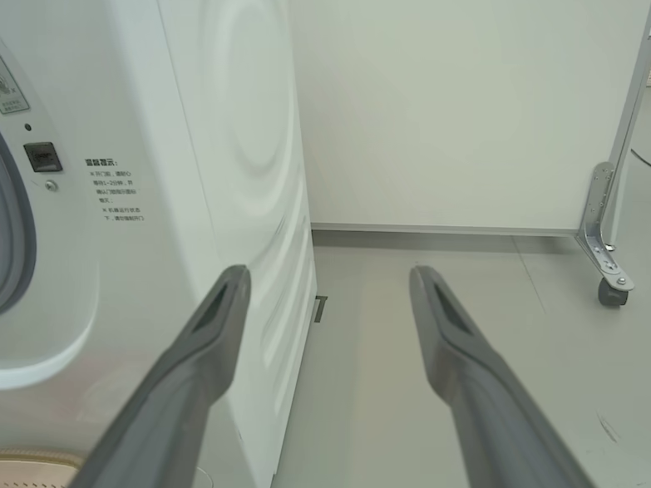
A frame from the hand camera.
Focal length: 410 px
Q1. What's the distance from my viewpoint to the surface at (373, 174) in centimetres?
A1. The surface at (373, 174) appears at a camera distance of 88.6 cm.

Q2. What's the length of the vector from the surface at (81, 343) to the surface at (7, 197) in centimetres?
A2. Going straight from the surface at (81, 343) to the surface at (7, 197) covers 13.6 cm.

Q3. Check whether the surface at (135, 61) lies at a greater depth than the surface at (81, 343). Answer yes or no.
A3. No.

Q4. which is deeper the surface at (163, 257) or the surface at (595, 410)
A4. Between the surface at (163, 257) and the surface at (595, 410), the one lying at greater depth is the surface at (595, 410).

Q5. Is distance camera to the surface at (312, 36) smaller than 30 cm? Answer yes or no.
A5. No.

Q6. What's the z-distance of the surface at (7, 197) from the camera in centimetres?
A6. The distance from the camera to the surface at (7, 197) comes out to 29.5 cm.

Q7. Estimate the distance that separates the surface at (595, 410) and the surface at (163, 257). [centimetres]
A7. Taking depth into account, the surface at (595, 410) and the surface at (163, 257) are 64.8 cm apart.

